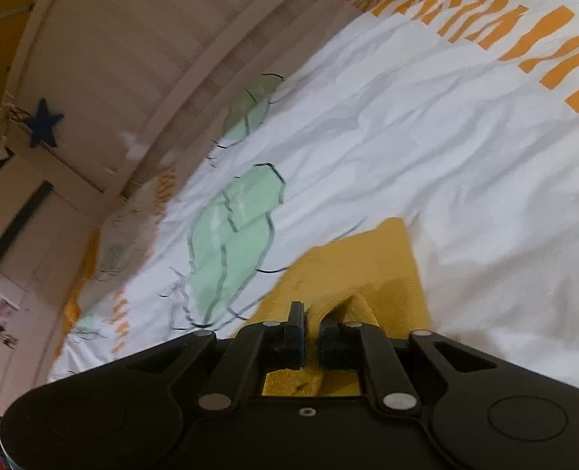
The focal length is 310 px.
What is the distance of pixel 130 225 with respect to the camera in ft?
3.172

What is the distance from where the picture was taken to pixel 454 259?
0.149 m

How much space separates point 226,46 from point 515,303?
3.369 ft

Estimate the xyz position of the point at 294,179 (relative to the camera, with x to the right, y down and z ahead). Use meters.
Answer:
(0.005, -0.059, 0.332)

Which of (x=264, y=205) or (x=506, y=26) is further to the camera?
(x=264, y=205)

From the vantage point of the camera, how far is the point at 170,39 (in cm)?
86.7

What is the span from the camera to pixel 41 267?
3.069 feet

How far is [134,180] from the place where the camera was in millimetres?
1224

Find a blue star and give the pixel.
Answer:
(45, 124)

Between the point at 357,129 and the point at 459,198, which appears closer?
the point at 459,198

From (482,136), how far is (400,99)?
0.367 ft

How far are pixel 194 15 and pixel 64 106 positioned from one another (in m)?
0.691

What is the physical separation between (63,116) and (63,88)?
13.2 centimetres

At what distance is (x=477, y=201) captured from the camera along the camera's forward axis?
153 mm

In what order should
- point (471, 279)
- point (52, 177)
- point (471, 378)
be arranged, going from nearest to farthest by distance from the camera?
1. point (471, 378)
2. point (471, 279)
3. point (52, 177)

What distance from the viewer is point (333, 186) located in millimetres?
278

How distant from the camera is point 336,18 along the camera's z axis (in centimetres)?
64.0

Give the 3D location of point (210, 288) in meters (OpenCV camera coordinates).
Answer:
(-0.098, 0.065, 0.378)
